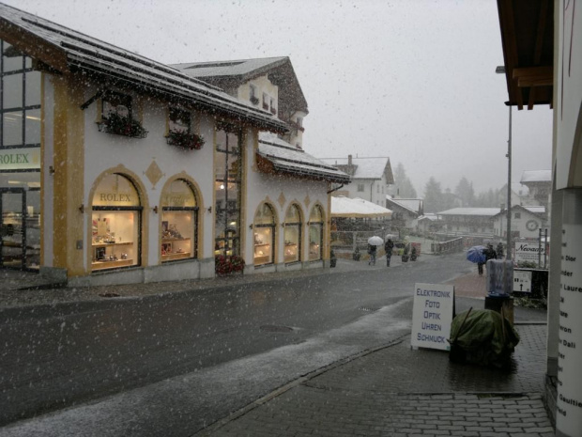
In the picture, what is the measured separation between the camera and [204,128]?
21203 mm

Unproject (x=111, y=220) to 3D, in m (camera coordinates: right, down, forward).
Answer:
(-5.93, 0.06, 17.30)

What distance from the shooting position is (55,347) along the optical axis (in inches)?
361

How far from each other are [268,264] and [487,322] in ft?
59.4

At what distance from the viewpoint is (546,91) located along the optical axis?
10.1m

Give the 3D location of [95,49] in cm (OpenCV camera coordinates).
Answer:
(-661, -571, 1770)

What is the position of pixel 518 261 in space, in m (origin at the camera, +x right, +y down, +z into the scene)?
(8.16, 1.55, 18.78)

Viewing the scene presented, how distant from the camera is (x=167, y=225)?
19766mm

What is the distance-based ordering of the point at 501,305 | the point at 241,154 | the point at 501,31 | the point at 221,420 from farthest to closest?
the point at 241,154 > the point at 501,305 > the point at 501,31 > the point at 221,420

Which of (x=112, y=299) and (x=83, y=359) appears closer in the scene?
(x=83, y=359)

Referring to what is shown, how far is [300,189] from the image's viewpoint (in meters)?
28.5

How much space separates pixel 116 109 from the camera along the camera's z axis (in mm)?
17125

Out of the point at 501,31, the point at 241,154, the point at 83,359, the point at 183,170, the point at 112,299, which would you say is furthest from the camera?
the point at 241,154

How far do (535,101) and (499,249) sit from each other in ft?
85.0

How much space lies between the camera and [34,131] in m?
16.8

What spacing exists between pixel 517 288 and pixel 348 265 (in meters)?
17.7

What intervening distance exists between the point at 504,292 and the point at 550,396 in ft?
15.6

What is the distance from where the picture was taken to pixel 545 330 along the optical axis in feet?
38.3

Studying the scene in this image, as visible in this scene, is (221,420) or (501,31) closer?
(221,420)

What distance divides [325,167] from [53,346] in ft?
75.8

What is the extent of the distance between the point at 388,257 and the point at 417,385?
2729 cm

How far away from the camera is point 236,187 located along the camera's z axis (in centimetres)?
2383

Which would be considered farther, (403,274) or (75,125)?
(403,274)
